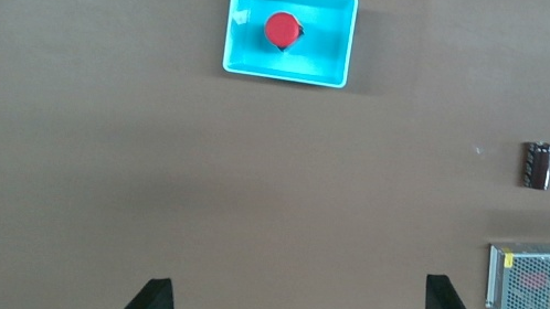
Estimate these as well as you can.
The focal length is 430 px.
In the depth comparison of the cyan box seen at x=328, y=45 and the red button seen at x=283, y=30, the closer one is the red button.
